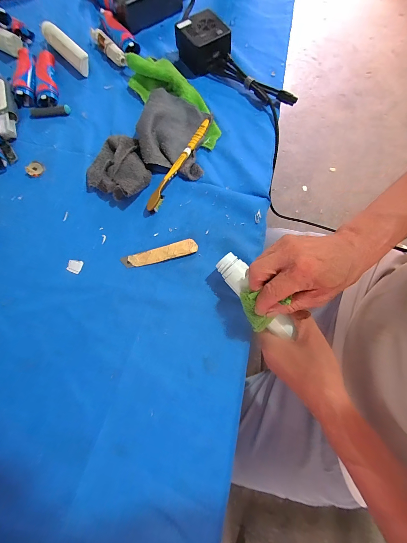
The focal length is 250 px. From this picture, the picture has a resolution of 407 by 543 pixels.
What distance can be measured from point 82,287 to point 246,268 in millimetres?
229

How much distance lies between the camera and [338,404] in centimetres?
24.4

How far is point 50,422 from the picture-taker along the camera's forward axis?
302 mm

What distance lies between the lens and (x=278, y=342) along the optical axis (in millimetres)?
294

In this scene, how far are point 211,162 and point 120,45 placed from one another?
298mm

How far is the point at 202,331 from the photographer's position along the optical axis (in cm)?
32.6

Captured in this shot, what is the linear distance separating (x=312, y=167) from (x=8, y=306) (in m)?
1.193

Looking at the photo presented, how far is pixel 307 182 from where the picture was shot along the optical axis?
109.1cm

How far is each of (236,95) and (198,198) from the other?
218mm

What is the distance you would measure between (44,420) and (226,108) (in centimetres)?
54.0

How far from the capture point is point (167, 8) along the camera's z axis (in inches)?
19.42

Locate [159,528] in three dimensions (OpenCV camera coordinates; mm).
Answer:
(-47, 279, 267)

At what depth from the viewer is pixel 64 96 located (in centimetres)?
44.0

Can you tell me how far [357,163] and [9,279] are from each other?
4.285 ft

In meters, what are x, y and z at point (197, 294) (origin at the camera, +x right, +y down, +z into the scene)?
(-0.009, 0.031, 0.338)

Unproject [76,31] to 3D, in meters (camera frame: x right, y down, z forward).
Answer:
(-0.266, -0.502, 0.515)

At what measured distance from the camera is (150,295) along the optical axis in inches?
13.40

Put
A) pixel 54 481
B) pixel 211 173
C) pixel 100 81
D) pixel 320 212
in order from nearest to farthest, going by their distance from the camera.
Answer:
pixel 54 481 < pixel 211 173 < pixel 100 81 < pixel 320 212

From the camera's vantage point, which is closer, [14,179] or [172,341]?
[172,341]

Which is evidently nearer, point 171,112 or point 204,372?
point 204,372

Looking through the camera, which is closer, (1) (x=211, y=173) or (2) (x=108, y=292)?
(2) (x=108, y=292)

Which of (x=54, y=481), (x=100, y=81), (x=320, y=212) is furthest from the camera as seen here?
(x=320, y=212)

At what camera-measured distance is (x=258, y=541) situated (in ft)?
2.525
